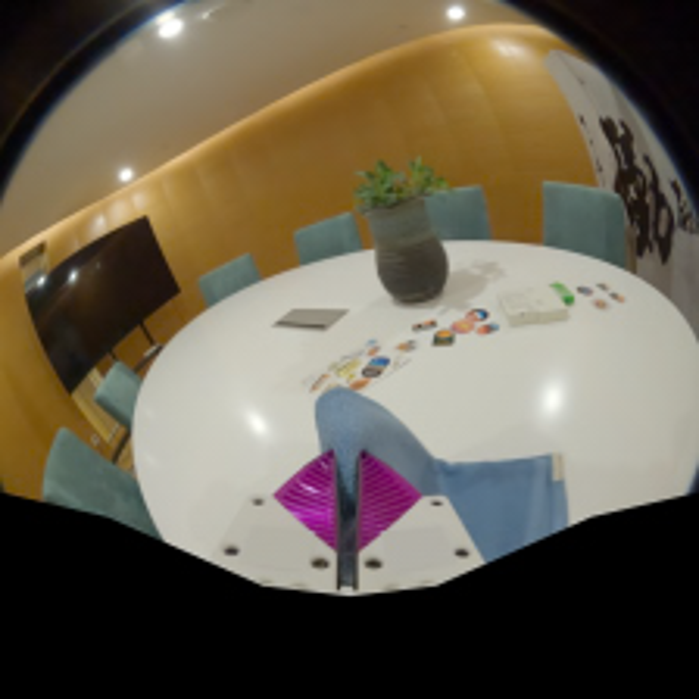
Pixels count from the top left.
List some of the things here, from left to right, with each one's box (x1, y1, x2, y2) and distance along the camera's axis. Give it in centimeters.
- teal chair: [200, 253, 262, 306]; 193.8 cm
- gray notebook: [275, 309, 346, 328]; 94.9 cm
- teal chair: [293, 212, 362, 265]; 176.3 cm
- green potted plant: [356, 156, 449, 303]; 64.2 cm
- green object: [356, 156, 449, 212]; 54.0 cm
- gray vase: [365, 197, 449, 303]; 65.0 cm
- teal chair: [424, 187, 493, 240]; 133.7 cm
- colorful sticker: [434, 331, 456, 346]; 55.9 cm
- colorful sticker: [452, 318, 474, 334]; 57.2 cm
- green object: [549, 281, 574, 306]; 48.2 cm

